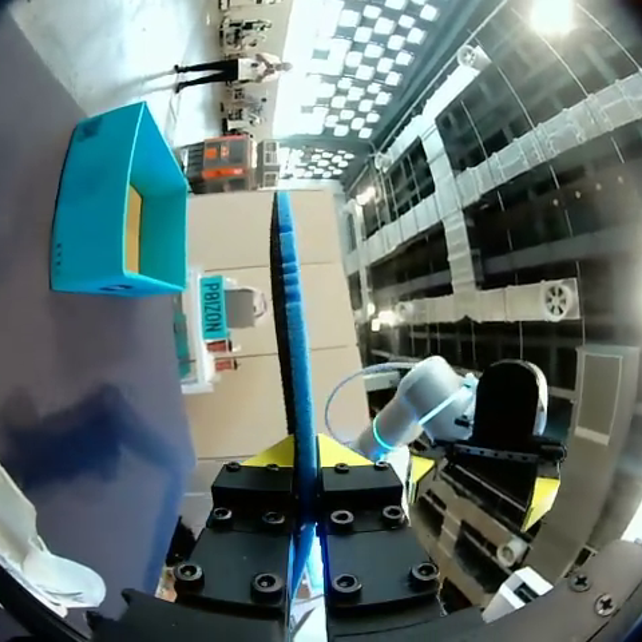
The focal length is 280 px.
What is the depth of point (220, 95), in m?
4.179
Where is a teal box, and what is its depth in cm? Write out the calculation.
Location: (211, 286)
Edge pixels: (211, 276), (215, 340)
Size in the image = √((215 − 211)² + (340 − 276)²) = 64 px
Real size ≈ 41.0 cm
Depth = focal length × real size ÷ size in the image = 280 × 41.0 ÷ 64 = 179.4 cm
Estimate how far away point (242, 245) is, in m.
2.427
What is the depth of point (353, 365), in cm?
235.1
